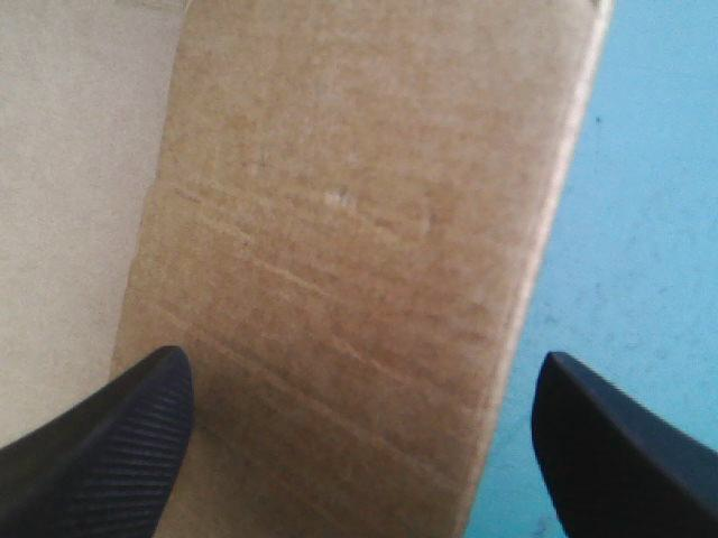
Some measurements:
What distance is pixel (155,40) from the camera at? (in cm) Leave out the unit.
19.1
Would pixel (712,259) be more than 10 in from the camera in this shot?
no
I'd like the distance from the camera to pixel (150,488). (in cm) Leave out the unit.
10.2
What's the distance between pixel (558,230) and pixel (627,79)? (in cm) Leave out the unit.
5.5
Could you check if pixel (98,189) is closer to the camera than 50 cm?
yes
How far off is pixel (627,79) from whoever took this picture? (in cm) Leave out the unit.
18.8
